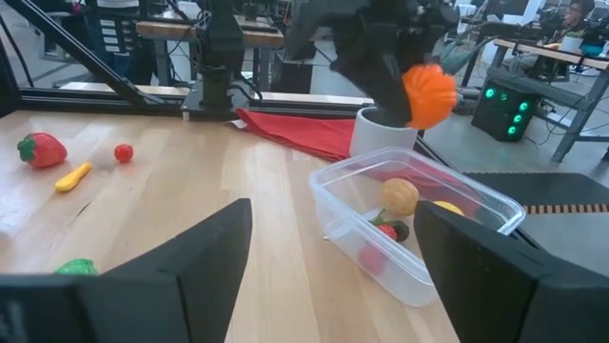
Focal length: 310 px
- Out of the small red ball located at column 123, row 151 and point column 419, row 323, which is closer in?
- The closer one is point column 419, row 323.
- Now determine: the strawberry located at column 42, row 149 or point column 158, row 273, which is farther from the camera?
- The more distant is the strawberry located at column 42, row 149.
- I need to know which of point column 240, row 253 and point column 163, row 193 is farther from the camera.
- Point column 163, row 193 is deeper.
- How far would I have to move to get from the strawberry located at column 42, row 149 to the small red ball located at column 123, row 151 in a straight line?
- approx 9.0 cm
